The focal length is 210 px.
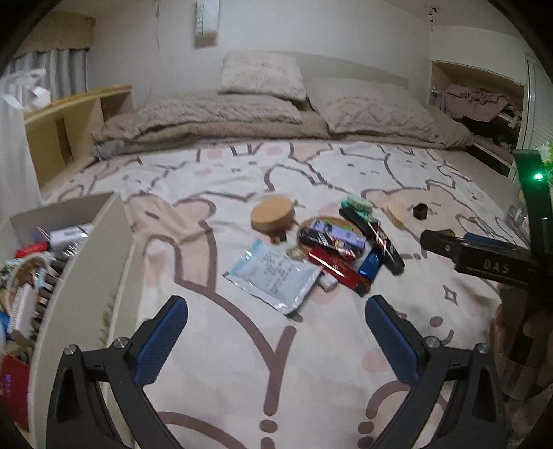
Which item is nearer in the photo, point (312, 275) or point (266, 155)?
point (312, 275)

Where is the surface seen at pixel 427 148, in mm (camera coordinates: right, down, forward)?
(734, -421, 753)

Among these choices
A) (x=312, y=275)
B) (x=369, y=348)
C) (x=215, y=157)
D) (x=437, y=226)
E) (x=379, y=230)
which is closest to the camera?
(x=369, y=348)

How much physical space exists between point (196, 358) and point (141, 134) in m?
0.755

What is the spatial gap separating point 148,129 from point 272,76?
54.3cm

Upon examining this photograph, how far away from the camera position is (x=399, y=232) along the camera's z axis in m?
0.302

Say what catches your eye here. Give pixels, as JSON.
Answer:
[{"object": "white box", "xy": [86, 276]}]

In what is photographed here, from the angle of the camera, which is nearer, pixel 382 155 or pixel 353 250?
pixel 353 250

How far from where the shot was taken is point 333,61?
851 millimetres

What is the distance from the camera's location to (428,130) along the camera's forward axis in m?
0.742

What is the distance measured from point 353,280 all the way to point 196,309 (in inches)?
6.79

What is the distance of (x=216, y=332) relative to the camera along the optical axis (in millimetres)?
184

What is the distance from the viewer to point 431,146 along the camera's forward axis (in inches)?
29.63

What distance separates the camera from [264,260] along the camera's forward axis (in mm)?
251

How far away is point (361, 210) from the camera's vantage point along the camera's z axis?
33.5 centimetres

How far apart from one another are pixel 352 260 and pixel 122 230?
26.6 cm

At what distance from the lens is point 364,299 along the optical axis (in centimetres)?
20.9

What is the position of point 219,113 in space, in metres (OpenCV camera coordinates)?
(-0.193, -0.439, 0.644)
